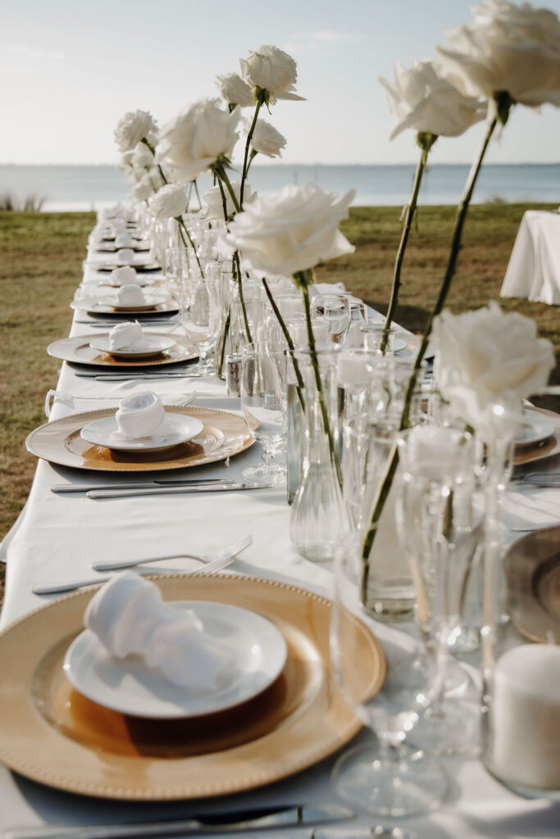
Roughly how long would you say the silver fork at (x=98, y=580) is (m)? ~0.220 m
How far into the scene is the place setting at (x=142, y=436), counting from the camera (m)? ~1.641 m
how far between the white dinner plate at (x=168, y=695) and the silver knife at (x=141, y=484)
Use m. ~0.529 m
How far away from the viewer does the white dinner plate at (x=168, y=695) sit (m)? ~1.030 m
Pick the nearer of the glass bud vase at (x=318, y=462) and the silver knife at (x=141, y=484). the glass bud vase
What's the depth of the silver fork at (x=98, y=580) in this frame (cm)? ~125.7 cm
